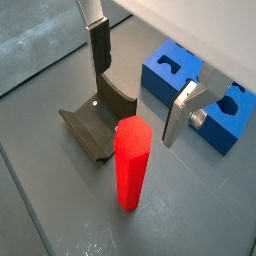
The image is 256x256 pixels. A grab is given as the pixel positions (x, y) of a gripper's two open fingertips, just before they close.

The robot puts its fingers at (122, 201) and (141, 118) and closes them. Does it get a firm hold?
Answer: Yes

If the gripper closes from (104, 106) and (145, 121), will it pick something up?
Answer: No

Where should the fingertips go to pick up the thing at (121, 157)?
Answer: [[107, 152], [156, 161]]

